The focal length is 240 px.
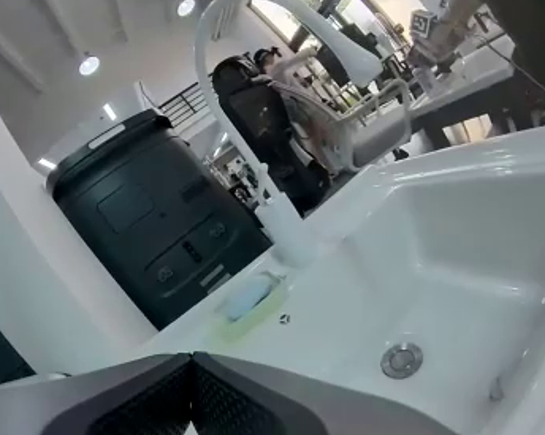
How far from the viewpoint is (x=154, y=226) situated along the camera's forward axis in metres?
0.667

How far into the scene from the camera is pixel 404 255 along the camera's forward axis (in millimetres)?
405

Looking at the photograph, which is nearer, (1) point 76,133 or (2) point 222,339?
(2) point 222,339

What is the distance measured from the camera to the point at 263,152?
3.773 ft

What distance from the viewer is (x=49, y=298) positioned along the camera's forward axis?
301 millimetres

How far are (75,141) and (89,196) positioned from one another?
5104mm

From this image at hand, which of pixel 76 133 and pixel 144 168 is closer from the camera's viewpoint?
pixel 144 168

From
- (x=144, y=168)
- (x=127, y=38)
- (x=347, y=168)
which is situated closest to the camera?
(x=144, y=168)

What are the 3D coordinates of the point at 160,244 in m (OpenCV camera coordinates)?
(-0.335, 0.080, 0.668)

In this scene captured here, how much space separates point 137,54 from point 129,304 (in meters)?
6.056

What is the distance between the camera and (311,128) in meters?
1.270

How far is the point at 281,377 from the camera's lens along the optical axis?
0.082 metres

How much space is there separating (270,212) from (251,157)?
86mm

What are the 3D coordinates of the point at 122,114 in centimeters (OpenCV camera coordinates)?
(-314.9, -240.5, 443.2)

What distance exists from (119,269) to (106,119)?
530.7 cm

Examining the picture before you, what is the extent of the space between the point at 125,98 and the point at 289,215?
5.791 metres

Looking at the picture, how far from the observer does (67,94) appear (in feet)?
11.728

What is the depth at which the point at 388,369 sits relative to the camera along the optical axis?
307mm

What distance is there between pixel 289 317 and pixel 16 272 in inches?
19.90

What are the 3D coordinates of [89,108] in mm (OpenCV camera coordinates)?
(-3736, -2523, 3967)

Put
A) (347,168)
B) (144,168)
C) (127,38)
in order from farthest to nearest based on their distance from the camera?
(127,38) > (347,168) > (144,168)

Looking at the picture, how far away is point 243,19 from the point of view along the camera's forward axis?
16.836 ft
